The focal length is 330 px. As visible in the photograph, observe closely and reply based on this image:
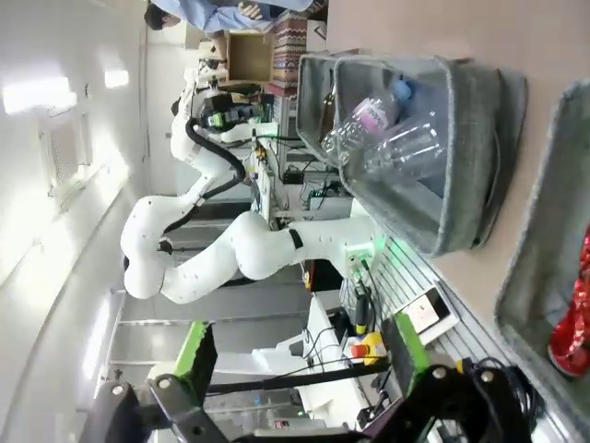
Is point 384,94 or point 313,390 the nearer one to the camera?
point 384,94

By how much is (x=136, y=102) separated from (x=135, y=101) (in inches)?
3.68

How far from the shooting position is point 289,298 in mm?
3783

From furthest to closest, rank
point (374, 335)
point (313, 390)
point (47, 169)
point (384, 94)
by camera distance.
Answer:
point (47, 169)
point (313, 390)
point (374, 335)
point (384, 94)

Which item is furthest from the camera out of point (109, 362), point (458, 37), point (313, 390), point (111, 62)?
point (111, 62)

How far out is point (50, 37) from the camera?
6.222ft

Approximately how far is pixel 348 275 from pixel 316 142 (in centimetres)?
39.5

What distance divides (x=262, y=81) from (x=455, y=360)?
2.548 m

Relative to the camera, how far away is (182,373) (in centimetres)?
9.9

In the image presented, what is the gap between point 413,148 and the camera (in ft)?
1.592

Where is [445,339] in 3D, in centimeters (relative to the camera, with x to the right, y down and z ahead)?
(31.3, 23.3, 62.1)

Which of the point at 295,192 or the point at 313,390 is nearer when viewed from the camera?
the point at 313,390

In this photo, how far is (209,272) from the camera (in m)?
0.829

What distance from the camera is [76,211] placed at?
2.593 m

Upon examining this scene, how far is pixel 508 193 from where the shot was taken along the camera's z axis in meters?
0.318

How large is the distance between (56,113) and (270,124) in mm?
1827

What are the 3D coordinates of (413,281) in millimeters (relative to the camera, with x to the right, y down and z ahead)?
(280, 127, 752)

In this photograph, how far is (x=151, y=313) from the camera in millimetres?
3456

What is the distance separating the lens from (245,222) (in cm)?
87.0

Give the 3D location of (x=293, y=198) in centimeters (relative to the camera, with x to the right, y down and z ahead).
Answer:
(-1.5, -21.5, 249.2)

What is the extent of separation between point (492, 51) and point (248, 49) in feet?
8.236

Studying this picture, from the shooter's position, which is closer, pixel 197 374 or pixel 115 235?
pixel 197 374

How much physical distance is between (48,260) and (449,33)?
2.744 meters
